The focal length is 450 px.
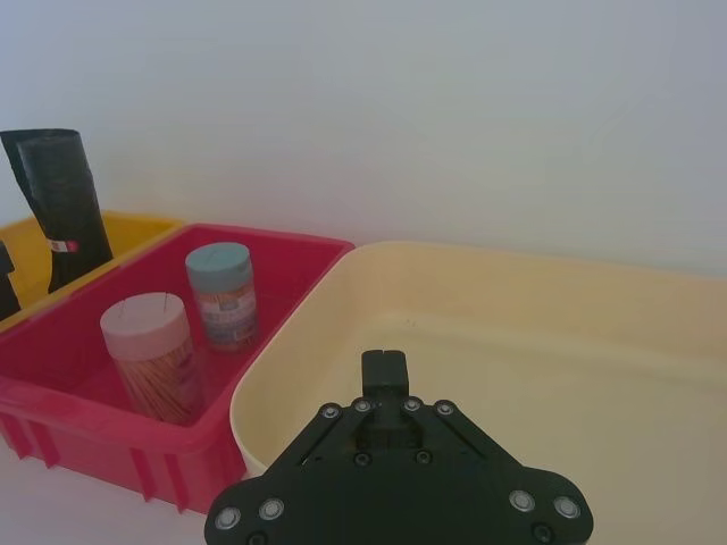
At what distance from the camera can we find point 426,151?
15.39 inches

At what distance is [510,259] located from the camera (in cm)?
37.2

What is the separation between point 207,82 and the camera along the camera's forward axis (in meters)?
0.43

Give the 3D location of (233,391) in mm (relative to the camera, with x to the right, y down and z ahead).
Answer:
(-70, 63, 236)

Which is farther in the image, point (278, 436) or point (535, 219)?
point (535, 219)

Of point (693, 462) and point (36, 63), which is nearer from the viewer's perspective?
point (693, 462)

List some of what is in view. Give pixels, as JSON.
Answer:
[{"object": "red-and-white label band", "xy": [66, 244]}]

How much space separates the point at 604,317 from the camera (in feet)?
1.20

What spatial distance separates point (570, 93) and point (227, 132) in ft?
1.02

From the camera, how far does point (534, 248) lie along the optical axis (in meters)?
0.40

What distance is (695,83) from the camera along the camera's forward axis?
0.29 metres

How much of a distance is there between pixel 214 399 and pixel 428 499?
10.25 inches

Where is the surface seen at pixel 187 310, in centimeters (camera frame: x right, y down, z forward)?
(-16.5, 3.6, 41.4)

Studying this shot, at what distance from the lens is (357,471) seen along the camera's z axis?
0.359 feet

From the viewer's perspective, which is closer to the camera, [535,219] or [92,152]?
[535,219]

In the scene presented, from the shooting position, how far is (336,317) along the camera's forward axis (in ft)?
1.16

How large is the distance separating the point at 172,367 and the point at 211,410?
0.232ft

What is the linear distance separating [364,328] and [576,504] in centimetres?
30.3
